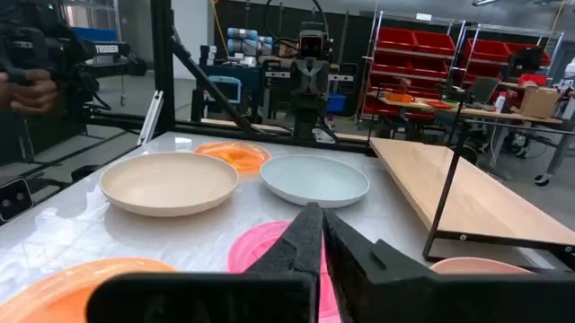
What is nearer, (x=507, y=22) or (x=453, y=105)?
(x=453, y=105)

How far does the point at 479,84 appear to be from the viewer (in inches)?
123.58

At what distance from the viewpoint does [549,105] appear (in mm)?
2586

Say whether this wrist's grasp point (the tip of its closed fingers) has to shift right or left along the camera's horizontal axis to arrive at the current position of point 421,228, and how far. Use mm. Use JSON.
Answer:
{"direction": "right", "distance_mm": 186}

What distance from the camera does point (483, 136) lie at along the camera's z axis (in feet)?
11.157

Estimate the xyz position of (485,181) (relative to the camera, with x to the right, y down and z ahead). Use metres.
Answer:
(0.343, 0.032, 0.504)

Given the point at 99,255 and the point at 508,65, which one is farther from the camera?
the point at 508,65

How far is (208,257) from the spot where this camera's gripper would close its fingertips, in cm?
25.2

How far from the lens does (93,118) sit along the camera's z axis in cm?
74.3

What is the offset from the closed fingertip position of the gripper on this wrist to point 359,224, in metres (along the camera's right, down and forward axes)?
(0.092, 0.070, 0.311)

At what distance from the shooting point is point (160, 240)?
0.343 metres

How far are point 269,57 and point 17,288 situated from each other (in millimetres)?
498

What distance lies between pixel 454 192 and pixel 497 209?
0.060 meters

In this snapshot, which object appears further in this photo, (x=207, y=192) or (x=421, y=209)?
(x=207, y=192)

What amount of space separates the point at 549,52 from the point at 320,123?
4.409 metres

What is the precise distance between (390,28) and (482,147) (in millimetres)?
1775

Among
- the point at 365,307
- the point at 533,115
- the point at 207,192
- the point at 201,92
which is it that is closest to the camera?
the point at 365,307

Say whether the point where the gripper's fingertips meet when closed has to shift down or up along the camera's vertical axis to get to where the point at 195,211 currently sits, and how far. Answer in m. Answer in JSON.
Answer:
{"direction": "down", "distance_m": 0.043}

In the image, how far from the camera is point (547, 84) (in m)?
3.235

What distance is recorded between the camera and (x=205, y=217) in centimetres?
39.7

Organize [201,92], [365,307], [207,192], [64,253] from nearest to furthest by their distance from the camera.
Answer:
1. [365,307]
2. [64,253]
3. [207,192]
4. [201,92]

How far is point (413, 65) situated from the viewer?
3.482m

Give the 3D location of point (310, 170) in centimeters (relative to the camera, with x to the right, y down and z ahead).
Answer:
(4.4, 1.4, 57.7)

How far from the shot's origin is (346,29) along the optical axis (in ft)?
11.560

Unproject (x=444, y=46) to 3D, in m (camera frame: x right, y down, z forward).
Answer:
(1.848, -1.387, 3.430)

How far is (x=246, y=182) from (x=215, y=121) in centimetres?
38.0
